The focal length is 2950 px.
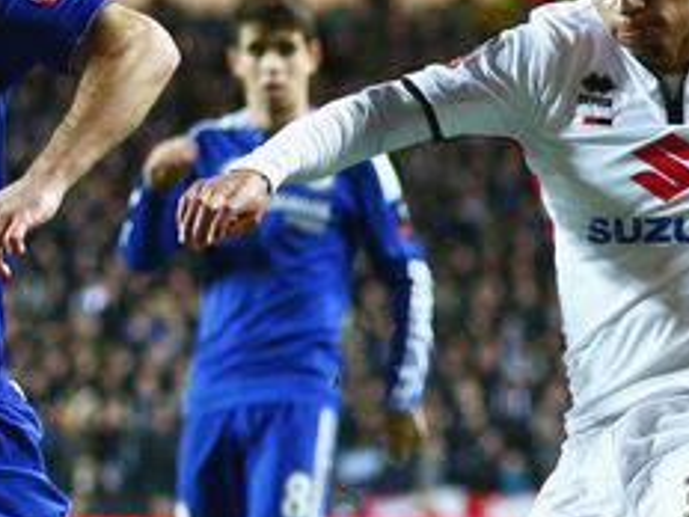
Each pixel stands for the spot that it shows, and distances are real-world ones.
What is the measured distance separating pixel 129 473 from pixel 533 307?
16.1 ft

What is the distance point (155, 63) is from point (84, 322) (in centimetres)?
2225

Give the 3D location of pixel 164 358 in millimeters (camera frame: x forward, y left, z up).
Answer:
(27355, 1668, -923)

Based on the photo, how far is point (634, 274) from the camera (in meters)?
6.26

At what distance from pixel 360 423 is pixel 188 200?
2154 cm

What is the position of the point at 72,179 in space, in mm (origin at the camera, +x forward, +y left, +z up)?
(5636, 520, 151)

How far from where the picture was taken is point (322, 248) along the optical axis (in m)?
10.4

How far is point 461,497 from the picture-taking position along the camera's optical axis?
86.3 ft

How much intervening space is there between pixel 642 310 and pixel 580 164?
1.10ft

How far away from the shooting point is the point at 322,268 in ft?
34.1

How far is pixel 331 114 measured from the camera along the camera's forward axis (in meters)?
6.17

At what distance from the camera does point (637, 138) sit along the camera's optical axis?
6.24 metres

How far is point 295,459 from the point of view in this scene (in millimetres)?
10031

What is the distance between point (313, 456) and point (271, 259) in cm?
73

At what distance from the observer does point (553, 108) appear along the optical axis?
20.6ft

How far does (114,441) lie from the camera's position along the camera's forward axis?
2618cm

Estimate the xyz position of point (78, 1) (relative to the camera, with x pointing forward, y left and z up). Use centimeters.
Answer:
(601, 54, 53)
